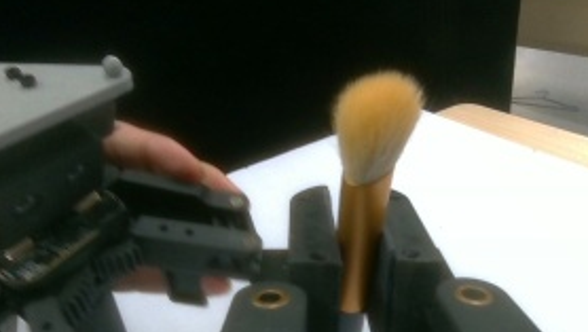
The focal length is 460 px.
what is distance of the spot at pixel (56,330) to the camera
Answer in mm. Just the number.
143

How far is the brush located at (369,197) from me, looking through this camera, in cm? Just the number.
8.4

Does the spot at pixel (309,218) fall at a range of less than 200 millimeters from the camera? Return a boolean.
true

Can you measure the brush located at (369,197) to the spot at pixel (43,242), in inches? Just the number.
5.1

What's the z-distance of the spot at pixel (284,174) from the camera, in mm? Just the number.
511

